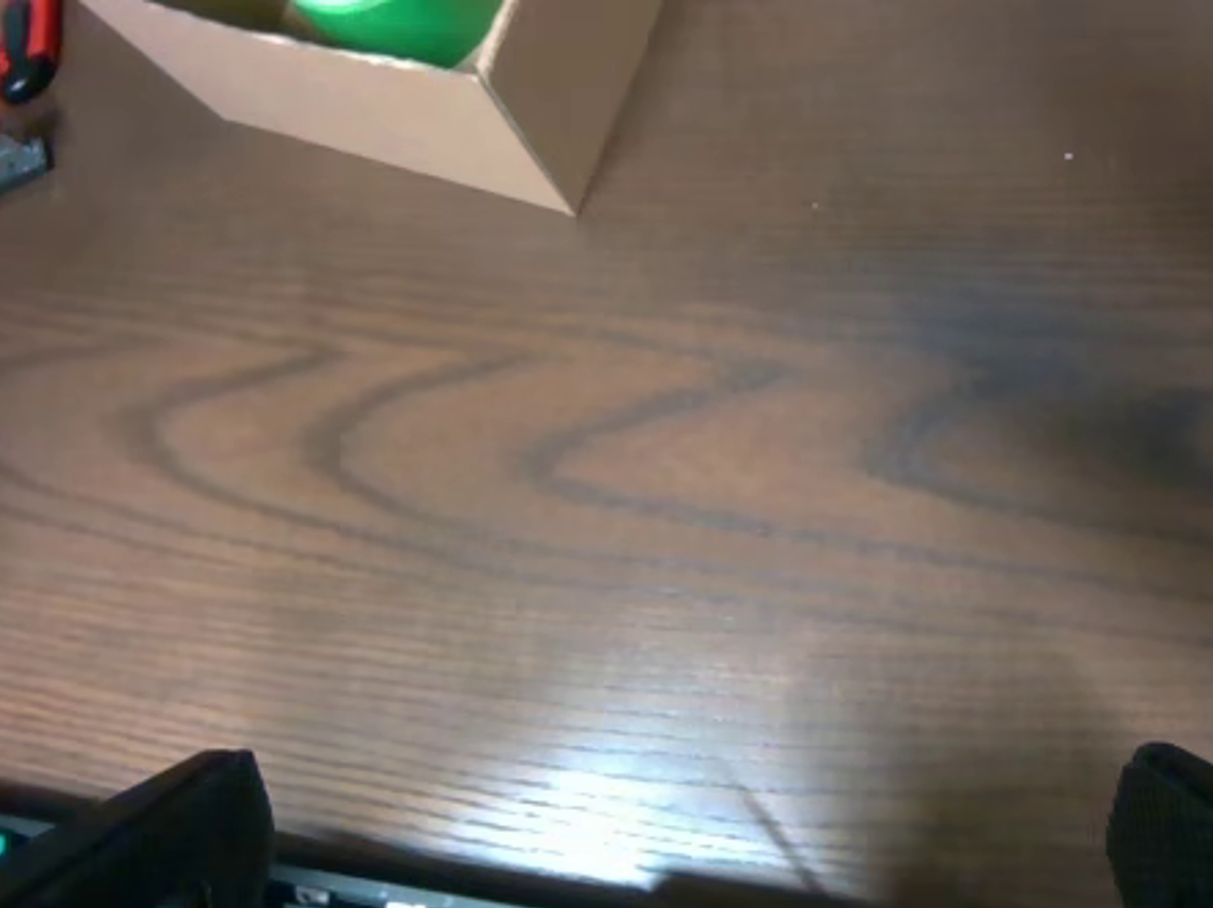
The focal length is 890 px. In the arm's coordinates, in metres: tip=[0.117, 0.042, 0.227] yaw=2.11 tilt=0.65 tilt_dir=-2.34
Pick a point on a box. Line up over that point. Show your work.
Box: at (492, 124)
Going straight down, the gripper lands at: (808, 712)
Offset right in the image ≈ -0.102 m
Offset up in the image ≈ 0.198 m
Image right, in the arm's axes = (cos(yaw), sin(yaw)) = (cos(2.11), sin(2.11)) = (-0.513, 0.858)
Image up, in the arm's axes = (-sin(yaw), cos(yaw)) = (-0.858, -0.513)
Move = offset right × image right + offset up × image up = -0.102 × (-0.513, 0.858) + 0.198 × (-0.858, -0.513) = (-0.118, -0.189) m
Goal = tip + move = (0.117, 0.042) + (-0.118, -0.189) = (-0.001, -0.147) m
Distance to move = √((-0.118)² + (-0.189)²) = 0.223 m
Already lined up (within 0.02 m)? 0.223 ≥ 0.02, so no
